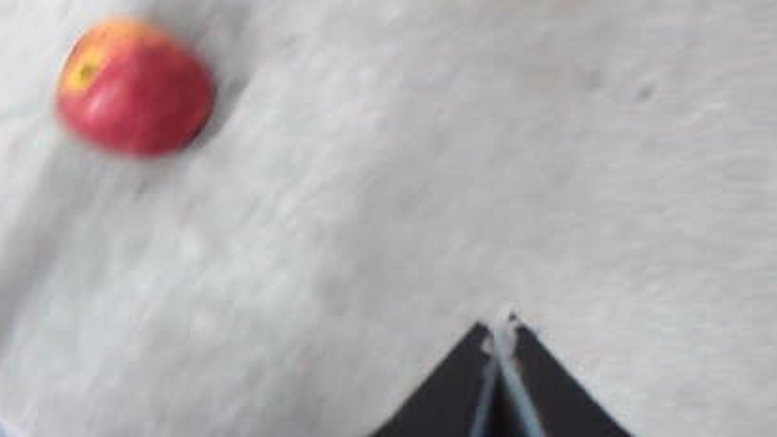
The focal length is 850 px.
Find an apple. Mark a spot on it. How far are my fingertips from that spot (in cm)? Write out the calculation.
Where the fingertips would meet: pixel (508, 341), depth ≈ 13.4 cm
Apple: pixel (137, 94), depth ≈ 43.9 cm
Forward = object depth - fingertip depth = 43.9 - 13.4 = 30.5 cm
Right of the fingertips ≈ -18.9 cm
Down from the fingertips ≈ -6.8 cm
Straight-line distance = √(forward² + right² + down²) = √(30.5² + (-18.9)² + (-6.8)²) = 36.5 cm
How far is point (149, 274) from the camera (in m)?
0.465
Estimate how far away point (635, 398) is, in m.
0.323
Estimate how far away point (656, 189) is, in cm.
34.8
